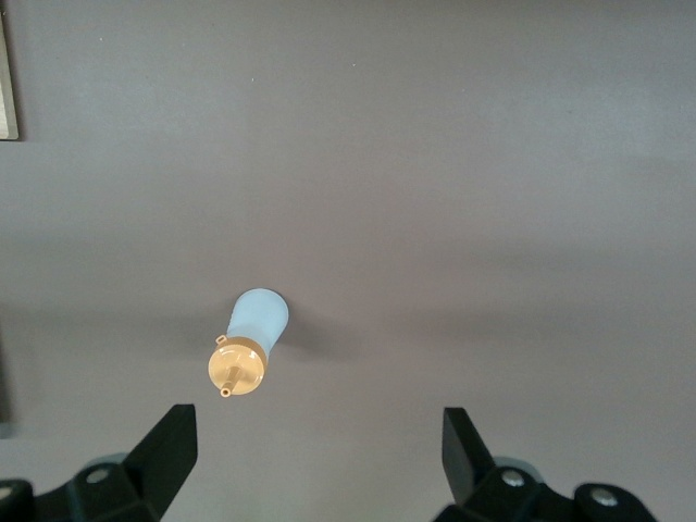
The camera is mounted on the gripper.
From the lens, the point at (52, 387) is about 573 mm away.
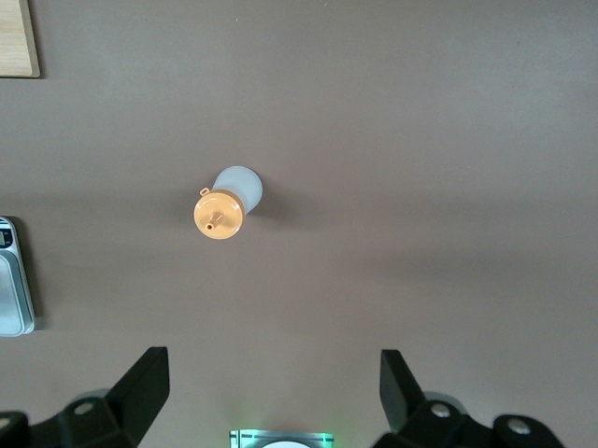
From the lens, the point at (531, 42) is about 478 mm away.
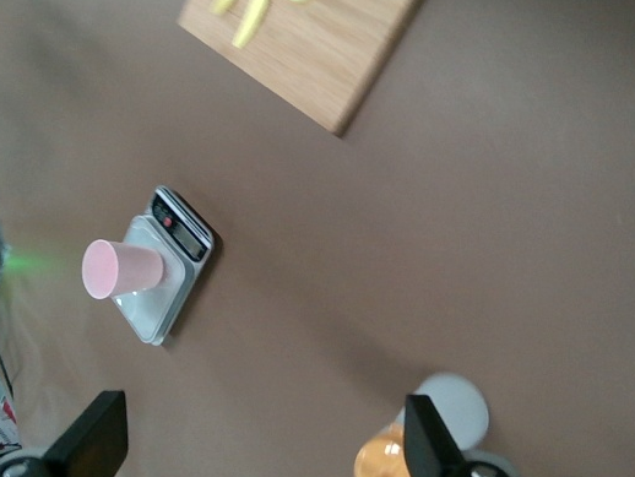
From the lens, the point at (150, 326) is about 673 mm away.
